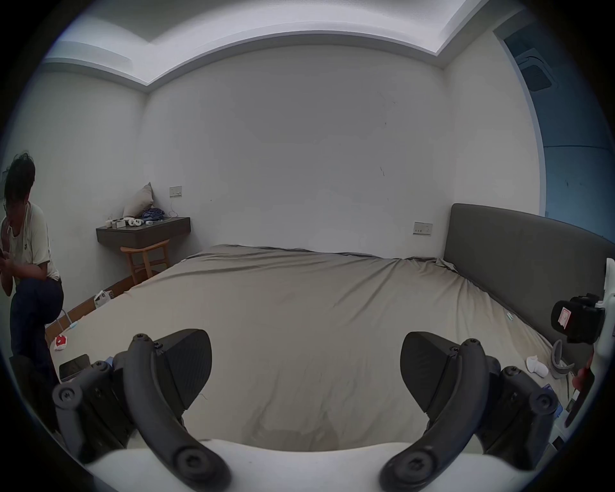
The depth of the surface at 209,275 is 890 millimeters.
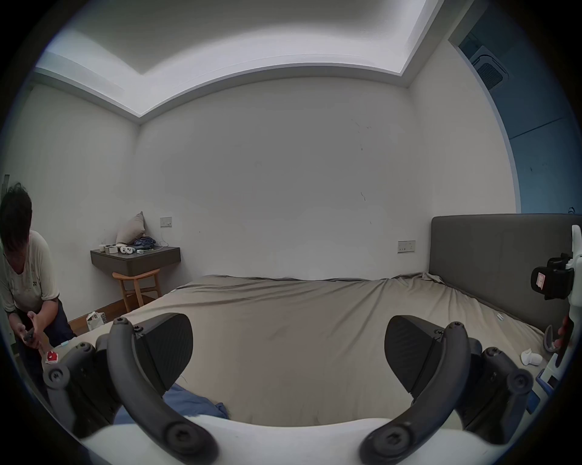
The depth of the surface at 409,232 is 1205 millimeters.
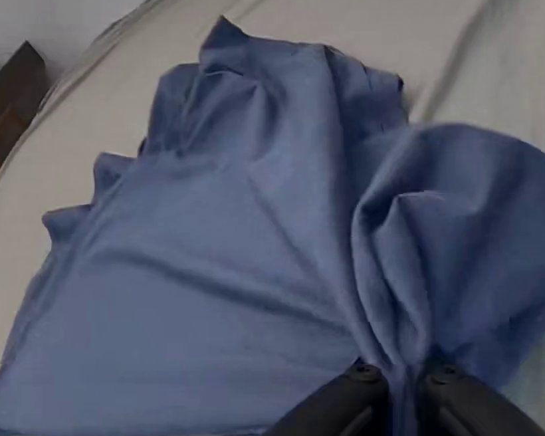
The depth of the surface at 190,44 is 593 millimeters.
